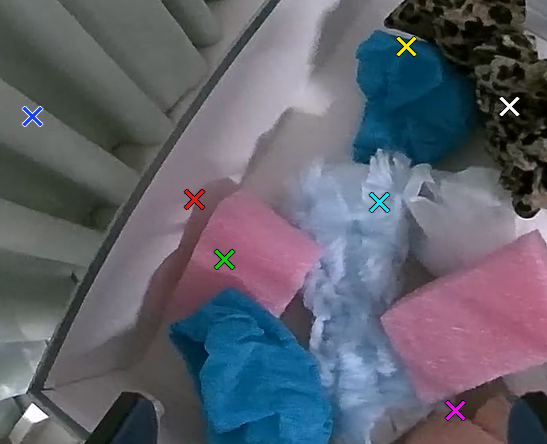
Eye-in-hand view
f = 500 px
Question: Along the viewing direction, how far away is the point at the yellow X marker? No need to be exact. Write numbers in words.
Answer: Nineteen centimetres

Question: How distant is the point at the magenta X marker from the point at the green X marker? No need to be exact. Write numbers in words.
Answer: Eleven centimetres

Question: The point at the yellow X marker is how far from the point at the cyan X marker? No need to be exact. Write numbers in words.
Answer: Seven centimetres

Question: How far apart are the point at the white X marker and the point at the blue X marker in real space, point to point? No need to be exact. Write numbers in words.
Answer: Forty-seven centimetres

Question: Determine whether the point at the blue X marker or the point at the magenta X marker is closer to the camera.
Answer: The point at the magenta X marker

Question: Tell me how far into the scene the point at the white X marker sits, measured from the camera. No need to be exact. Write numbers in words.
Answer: Fifteen centimetres

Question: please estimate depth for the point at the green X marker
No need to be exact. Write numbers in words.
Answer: Nineteen centimetres

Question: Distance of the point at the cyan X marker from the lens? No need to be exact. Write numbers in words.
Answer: Nineteen centimetres

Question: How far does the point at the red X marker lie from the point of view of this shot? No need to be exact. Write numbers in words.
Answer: Nineteen centimetres

